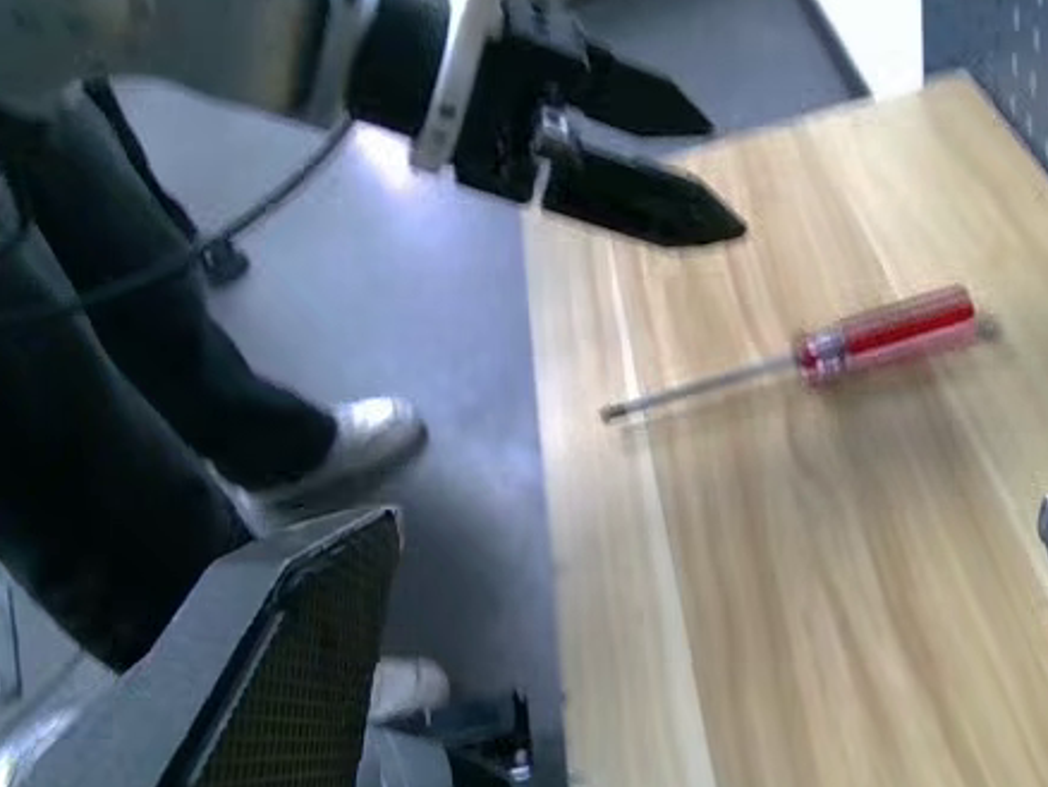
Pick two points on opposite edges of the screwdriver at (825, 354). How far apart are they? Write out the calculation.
Physical size ≈ 18.1 cm
Edges: (608, 422), (973, 308)
Size in pixels = √((973 - 608)² + (422 - 308)²) = 382 px
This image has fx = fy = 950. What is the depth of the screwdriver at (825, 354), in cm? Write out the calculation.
Distance = focal length × physical size / size in pixels = 950 × 18.1 / 382 = 45.0 cm
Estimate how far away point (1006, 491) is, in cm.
38.2
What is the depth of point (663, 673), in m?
0.372
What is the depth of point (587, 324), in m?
0.521
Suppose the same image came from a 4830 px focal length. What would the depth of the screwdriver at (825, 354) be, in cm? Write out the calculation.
Distance = focal length × physical size / size in pixels = 4830 × 18.1 / 382 = 228.9 cm
